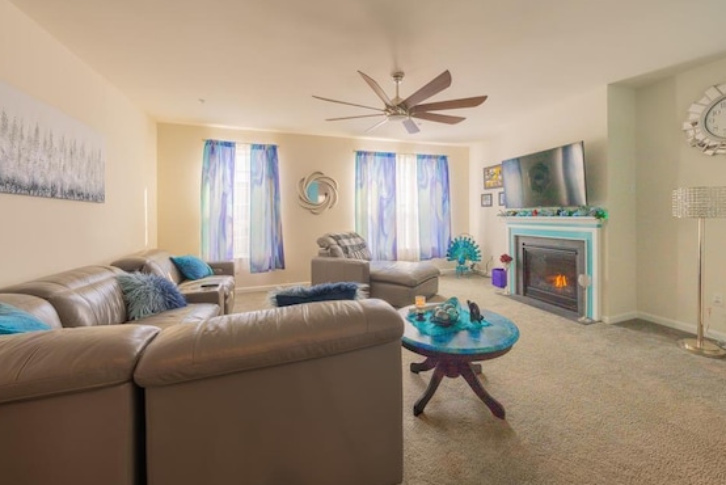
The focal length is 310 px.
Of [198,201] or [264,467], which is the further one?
[198,201]

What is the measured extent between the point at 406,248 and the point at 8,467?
17.0ft

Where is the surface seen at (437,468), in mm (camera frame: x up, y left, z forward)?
(-1064, -359, 1502)

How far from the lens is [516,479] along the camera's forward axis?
1412 millimetres

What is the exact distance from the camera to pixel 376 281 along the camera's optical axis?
4.05 metres

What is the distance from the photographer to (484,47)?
7.92ft

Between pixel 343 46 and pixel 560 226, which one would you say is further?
pixel 560 226

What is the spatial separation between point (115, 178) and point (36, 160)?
4.11 ft

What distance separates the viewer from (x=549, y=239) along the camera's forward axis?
151 inches

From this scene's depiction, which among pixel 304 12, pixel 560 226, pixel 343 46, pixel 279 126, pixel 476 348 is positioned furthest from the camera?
pixel 279 126

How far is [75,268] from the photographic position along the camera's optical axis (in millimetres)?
2693

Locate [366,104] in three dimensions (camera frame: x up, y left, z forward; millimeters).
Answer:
(1678, -57, 3689)

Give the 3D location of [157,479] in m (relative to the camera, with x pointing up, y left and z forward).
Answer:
(-0.74, 0.64, 1.08)

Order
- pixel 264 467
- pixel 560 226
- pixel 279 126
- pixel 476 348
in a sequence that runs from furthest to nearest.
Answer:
pixel 279 126 > pixel 560 226 > pixel 476 348 > pixel 264 467

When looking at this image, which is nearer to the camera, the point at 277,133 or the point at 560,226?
the point at 560,226

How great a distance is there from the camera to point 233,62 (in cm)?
276

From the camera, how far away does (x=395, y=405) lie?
130 centimetres

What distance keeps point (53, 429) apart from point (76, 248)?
2315 millimetres

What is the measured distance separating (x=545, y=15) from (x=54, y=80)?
3.57 meters

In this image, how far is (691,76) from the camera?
2703 mm

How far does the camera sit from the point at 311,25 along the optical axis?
2178 millimetres

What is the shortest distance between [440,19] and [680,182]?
9.62 ft

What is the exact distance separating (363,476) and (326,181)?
4.52m
